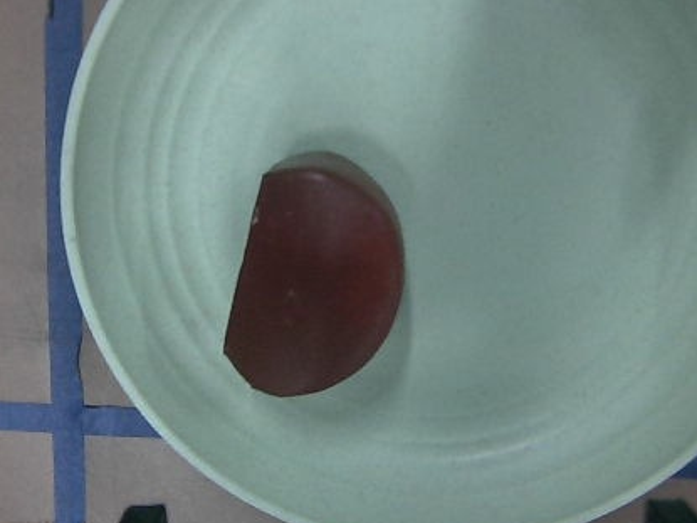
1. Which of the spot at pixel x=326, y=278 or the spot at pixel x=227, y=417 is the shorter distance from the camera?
Looks like the spot at pixel x=326, y=278.
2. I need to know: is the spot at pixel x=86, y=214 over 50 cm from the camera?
No
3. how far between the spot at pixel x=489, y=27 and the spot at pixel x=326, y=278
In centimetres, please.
~8.2 cm
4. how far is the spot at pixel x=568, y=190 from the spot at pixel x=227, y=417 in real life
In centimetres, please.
~11.9 cm
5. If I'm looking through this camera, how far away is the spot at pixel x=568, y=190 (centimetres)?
The camera is 22.1 cm from the spot at pixel x=568, y=190.
